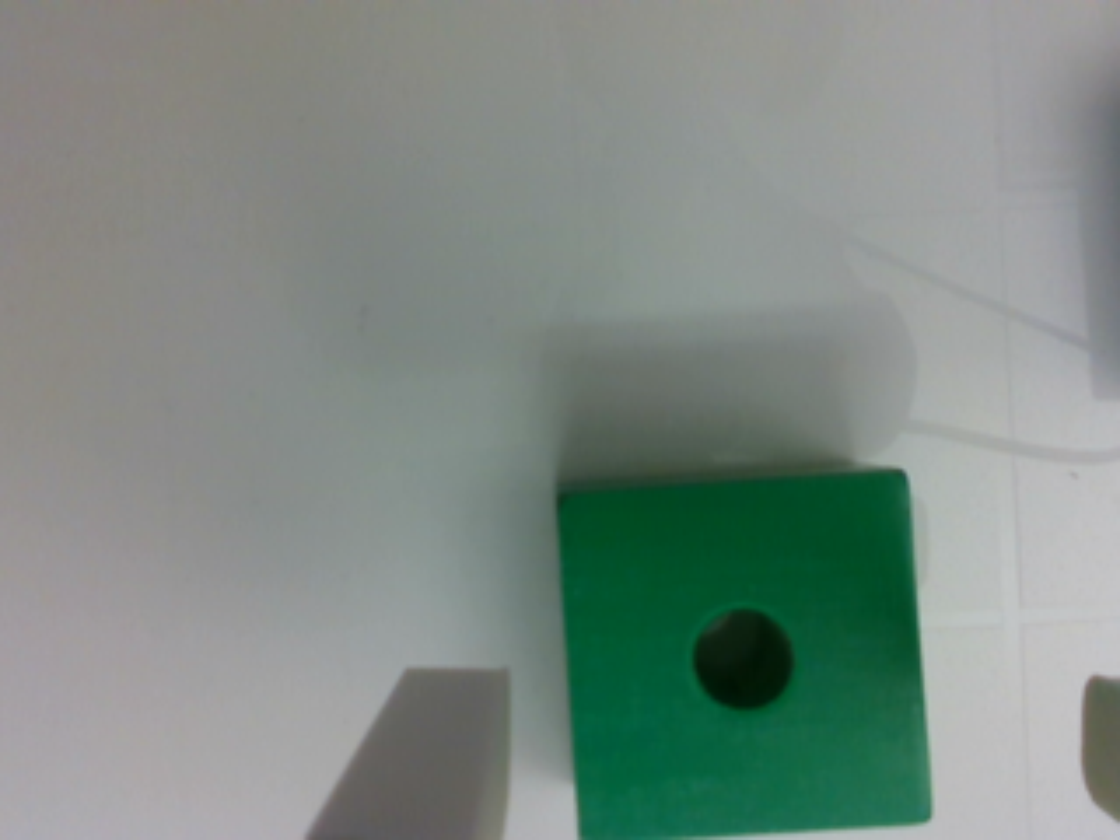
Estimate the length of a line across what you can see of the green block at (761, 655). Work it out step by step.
Real size ≈ 5.8 cm
Edges: (572, 668), (917, 645)
Size in the image = √((917 − 572)² + (668 − 645)²) = 346 px
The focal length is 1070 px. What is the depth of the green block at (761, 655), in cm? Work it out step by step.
Distance = focal length × real size / size in the image = 1070 × 5.8 / 346 = 17.9 cm
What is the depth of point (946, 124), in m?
0.210
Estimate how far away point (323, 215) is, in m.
0.210
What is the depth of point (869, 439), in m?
0.211
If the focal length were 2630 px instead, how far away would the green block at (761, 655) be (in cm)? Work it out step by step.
Distance = focal length × real size / size in the image = 2630 × 5.8 / 346 = 44.1 cm
